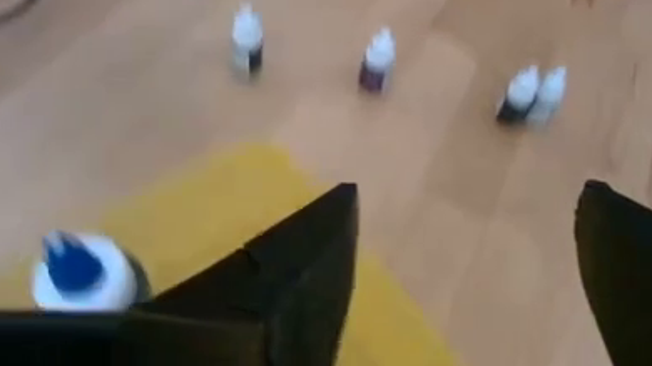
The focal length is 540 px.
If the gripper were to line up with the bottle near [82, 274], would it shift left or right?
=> Left.
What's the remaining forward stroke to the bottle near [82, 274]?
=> 4.1 centimetres from the fingertips.
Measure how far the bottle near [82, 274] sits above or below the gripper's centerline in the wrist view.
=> 4.7 centimetres down relative to the gripper axis.
